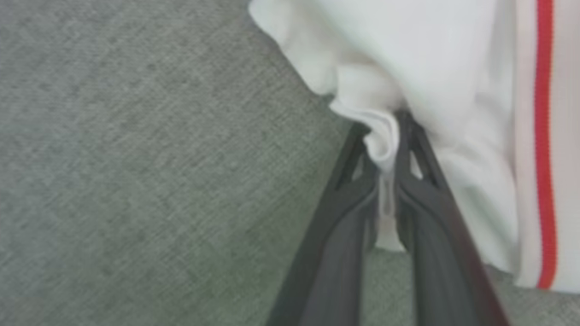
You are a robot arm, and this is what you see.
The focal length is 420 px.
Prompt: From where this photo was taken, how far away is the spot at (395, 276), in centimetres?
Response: 10.8cm

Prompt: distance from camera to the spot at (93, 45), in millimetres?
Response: 105mm

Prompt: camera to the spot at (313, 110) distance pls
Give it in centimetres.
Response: 10.2cm

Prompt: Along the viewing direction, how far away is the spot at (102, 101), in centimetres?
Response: 10.8cm

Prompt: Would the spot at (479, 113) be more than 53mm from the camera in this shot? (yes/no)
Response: yes

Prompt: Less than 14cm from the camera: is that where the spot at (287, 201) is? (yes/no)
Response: yes

